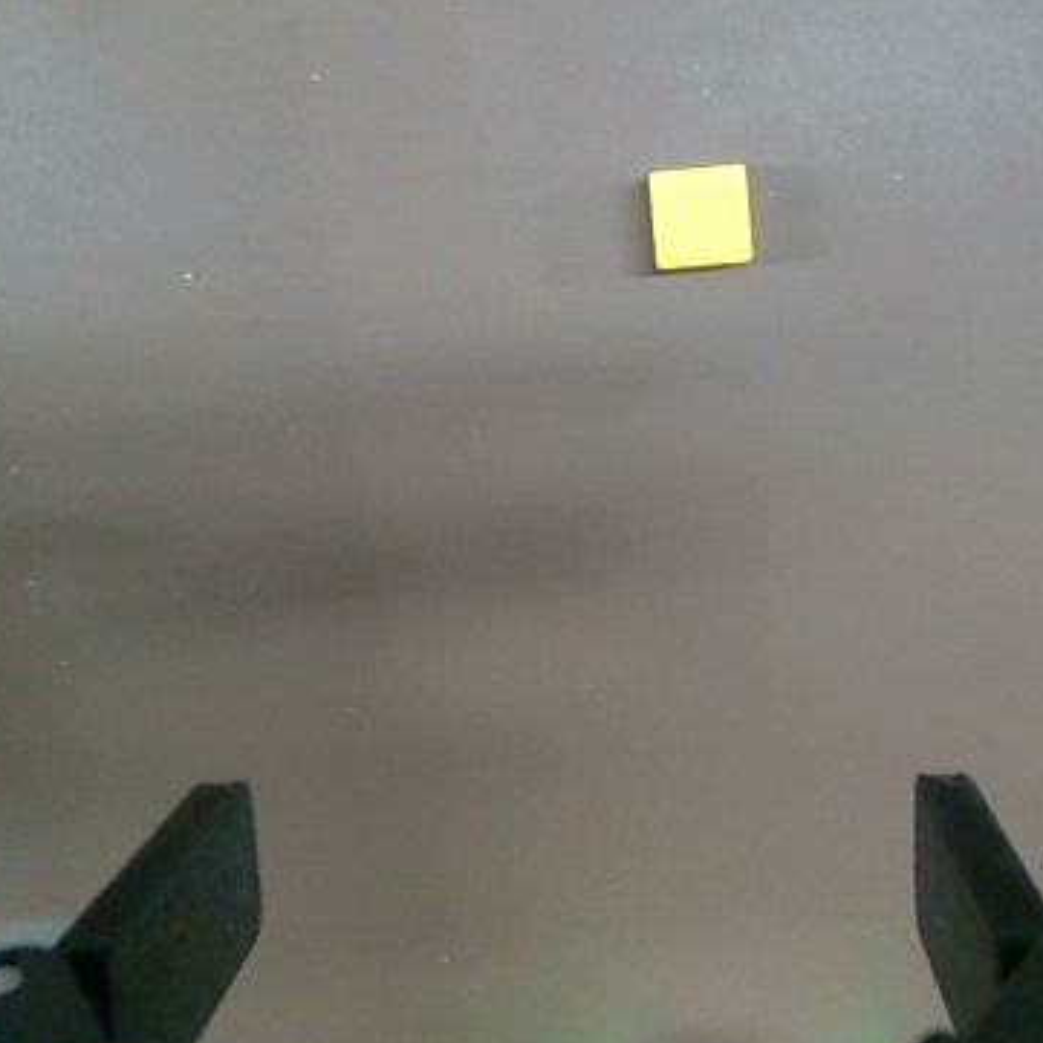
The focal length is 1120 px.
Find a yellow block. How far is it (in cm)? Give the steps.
Location: (700, 203)
Endpoints: (697, 170), (705, 268)
Span in the image = sqrt((705 - 697)^2 + (268 - 170)^2) = 98 px
Physical span ≈ 5.1 cm
Depth = focal length * physical span / span in the image = 1120 * 5.1 / 98 = 58.3 cm
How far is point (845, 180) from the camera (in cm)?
61.2
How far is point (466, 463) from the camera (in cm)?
65.2
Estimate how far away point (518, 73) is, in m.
0.611
